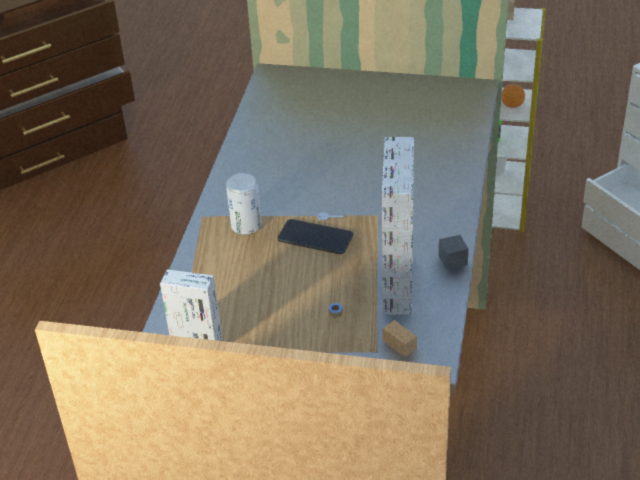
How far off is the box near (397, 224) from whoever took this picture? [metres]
That's 2.12 m.
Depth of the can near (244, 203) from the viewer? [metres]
I'd say 2.42 m.
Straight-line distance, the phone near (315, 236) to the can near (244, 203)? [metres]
0.17 m
